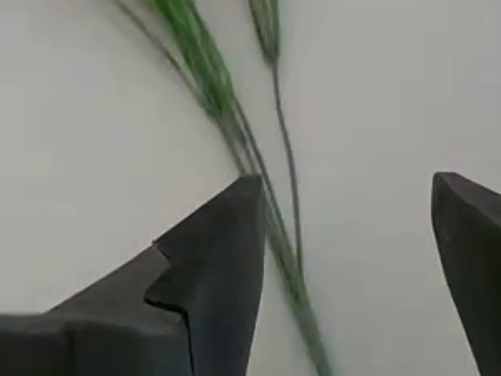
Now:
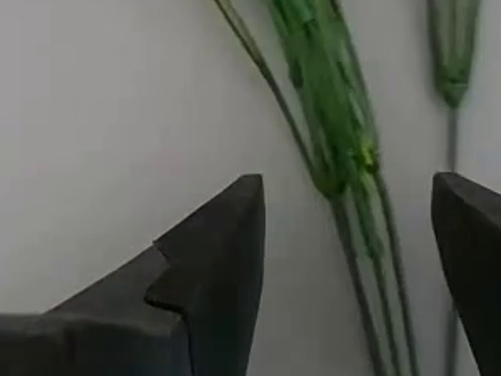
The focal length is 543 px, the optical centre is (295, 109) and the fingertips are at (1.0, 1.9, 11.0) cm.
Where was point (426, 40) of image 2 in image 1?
[255, 32]
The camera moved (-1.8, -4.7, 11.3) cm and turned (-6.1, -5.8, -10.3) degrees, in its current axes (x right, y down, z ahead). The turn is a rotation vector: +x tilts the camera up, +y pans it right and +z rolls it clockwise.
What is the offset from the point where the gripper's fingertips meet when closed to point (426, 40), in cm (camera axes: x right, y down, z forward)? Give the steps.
Match in image 1: (255, 32)
Lens distortion: small
Corrected for the turn = (255, 32) rotated by (6.1, 5.8, 10.3) degrees = (330, -29)
Parallax in x = 330 - 426 = -96 px
Pixels from centre = 330 - 295 = 35 px
Depth = (focal length * move right - pixels from centre * move ahead) / parallax = (543 * (-1.8) - 35 * 11.3) / (-96) = (-977.4 - 395.5) / (-96) = -1372.9 / (-96) = 14.3 cm
Right of the camera = (x - centre x) * depth / focal length = (426 - 295) * 14.3 / 543 = 3.4 cm
Down from the camera = (y - centre y) * depth / focal length = (40 - 109) * 14.3 / 543 = -1.8 cm
Offset = (right, down, depth) - fingertips = (3.4, -1.8, 14.3) - (1.0, 1.9, 11.0) = (2.4, -3.7, 3.3) cm
Between the fingers? no
